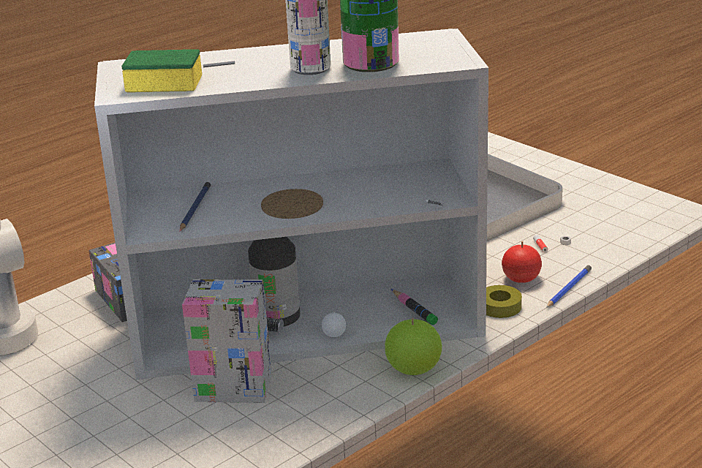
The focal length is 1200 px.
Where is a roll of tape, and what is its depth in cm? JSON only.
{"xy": [503, 301], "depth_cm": 177.2}
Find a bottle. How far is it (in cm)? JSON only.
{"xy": [276, 276], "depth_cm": 170.8}
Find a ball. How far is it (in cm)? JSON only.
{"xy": [333, 325], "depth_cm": 169.5}
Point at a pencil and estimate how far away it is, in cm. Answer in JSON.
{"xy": [194, 205], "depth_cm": 164.9}
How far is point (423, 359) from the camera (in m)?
1.608
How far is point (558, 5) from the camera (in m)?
5.418
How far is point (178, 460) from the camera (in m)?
1.502
